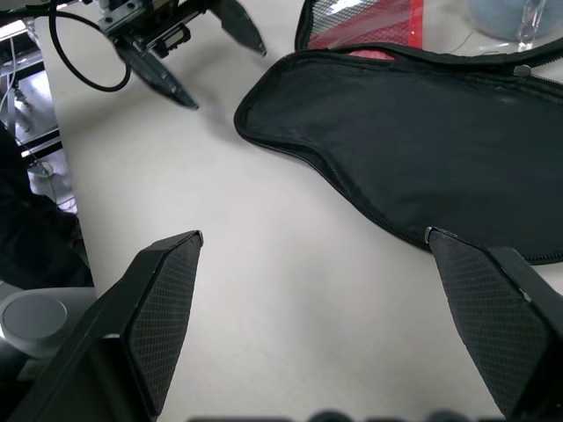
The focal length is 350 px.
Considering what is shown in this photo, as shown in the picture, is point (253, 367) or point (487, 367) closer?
point (487, 367)

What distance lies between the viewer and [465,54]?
292mm

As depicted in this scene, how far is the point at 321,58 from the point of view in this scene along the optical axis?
1.013ft

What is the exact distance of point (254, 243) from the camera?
0.220 m

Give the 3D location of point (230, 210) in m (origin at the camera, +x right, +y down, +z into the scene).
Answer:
(-0.032, 0.000, 0.239)

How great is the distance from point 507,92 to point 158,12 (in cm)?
26.8

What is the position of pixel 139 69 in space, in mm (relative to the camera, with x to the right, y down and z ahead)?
(-104, -107, 261)

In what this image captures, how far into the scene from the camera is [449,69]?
0.896 ft

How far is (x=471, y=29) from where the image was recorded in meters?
0.306

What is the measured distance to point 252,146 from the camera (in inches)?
10.68

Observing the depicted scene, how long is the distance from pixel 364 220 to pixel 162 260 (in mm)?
162

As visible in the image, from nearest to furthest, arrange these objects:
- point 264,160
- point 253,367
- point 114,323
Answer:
point 114,323 → point 253,367 → point 264,160

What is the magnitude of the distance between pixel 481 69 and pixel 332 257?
7.63 inches

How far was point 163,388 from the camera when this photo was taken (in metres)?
0.071

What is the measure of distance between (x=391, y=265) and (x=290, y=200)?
0.252 ft

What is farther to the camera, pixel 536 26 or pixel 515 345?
pixel 536 26

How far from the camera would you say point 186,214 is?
0.800ft

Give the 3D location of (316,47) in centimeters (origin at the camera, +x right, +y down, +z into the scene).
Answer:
(3.7, -15.6, 32.8)

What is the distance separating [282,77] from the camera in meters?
0.310

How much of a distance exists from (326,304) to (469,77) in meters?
0.212

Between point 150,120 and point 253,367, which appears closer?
point 253,367

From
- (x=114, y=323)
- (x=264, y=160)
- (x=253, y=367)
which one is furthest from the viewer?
(x=264, y=160)

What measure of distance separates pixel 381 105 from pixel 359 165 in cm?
6.2
